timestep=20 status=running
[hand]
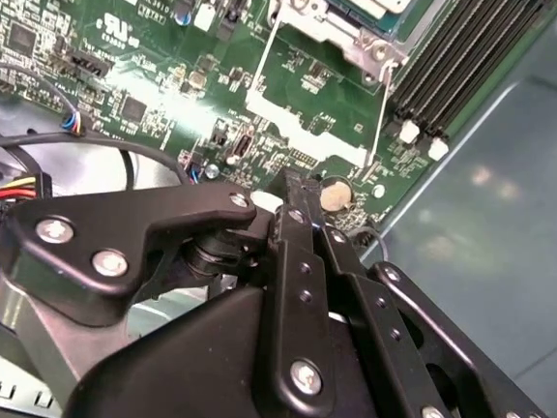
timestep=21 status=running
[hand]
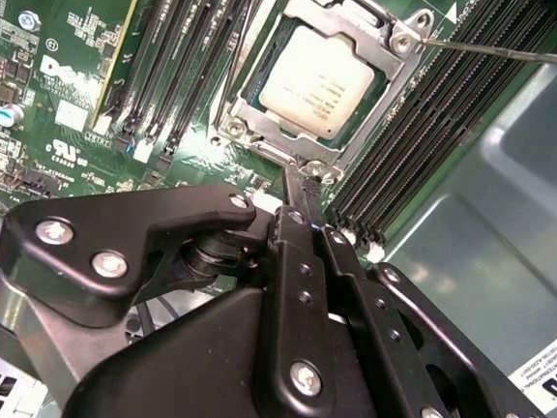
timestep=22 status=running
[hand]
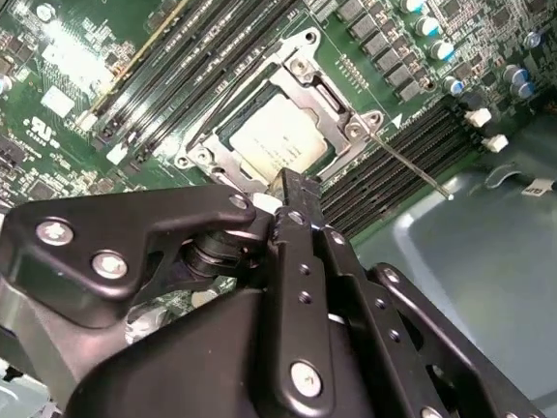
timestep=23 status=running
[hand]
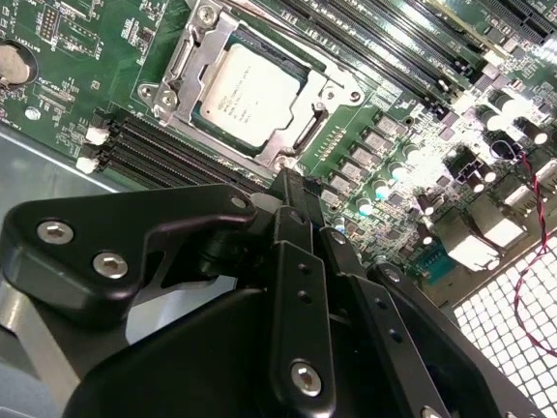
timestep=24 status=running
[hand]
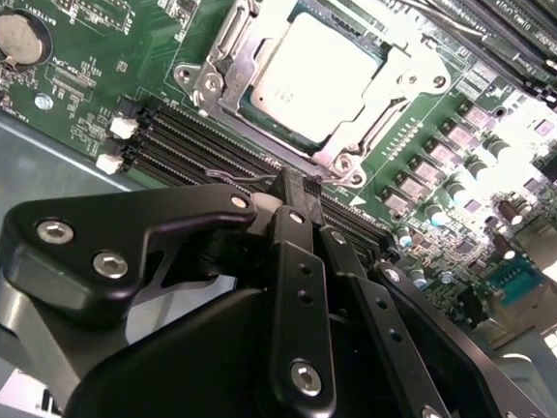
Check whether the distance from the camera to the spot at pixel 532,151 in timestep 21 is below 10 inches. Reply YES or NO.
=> YES
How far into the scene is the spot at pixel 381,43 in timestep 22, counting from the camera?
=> about 7.3 inches
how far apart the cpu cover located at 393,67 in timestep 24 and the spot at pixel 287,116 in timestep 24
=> about 1.8 inches
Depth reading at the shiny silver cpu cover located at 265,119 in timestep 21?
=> about 7.2 inches
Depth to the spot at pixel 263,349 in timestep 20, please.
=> about 2.7 inches
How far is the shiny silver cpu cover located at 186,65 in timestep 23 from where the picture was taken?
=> about 7.3 inches
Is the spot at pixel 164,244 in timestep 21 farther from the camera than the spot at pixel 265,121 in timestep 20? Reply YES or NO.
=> NO
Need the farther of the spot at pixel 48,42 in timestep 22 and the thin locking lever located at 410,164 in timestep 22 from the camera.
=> the thin locking lever located at 410,164 in timestep 22
